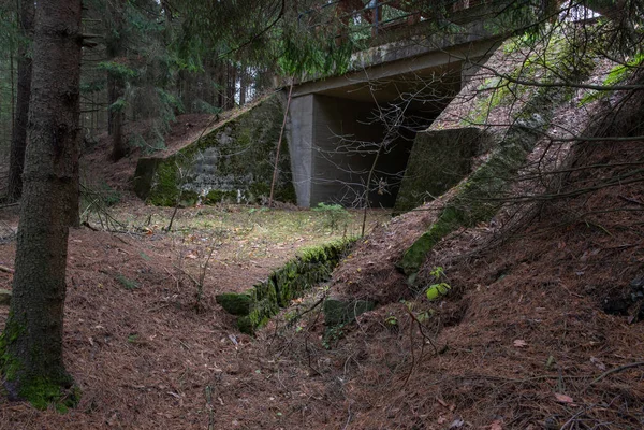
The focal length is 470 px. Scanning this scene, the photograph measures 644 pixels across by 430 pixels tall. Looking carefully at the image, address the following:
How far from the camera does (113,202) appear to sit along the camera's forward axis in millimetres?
11945

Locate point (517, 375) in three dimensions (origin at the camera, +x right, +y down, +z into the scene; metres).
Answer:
(1.19, 0.97, 2.85)

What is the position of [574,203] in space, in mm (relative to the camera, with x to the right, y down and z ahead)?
(2377, -106, 4418)

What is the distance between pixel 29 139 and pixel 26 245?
64 centimetres

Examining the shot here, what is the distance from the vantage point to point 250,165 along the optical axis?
13.8 meters

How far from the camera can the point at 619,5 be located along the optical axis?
4.04 m

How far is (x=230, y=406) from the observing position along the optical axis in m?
3.77

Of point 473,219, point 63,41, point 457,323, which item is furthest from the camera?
point 473,219

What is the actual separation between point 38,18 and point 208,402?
9.65ft

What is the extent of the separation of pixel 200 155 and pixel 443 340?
412 inches

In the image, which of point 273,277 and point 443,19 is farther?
point 273,277

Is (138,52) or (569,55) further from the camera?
(138,52)

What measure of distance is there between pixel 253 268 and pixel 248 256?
2.59 feet

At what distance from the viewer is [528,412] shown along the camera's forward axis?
8.34ft

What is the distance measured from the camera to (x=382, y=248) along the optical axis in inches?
236

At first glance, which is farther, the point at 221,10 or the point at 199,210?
the point at 199,210

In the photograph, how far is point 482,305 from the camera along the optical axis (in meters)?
3.97

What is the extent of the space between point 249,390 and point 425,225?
296 cm

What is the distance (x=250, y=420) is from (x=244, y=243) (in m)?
4.92

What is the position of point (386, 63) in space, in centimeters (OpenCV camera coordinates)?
(152, -354, 1102)

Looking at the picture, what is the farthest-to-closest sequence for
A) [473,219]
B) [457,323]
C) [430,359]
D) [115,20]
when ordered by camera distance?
[115,20]
[473,219]
[457,323]
[430,359]

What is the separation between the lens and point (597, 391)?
2.54 meters

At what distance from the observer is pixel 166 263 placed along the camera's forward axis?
19.2 ft
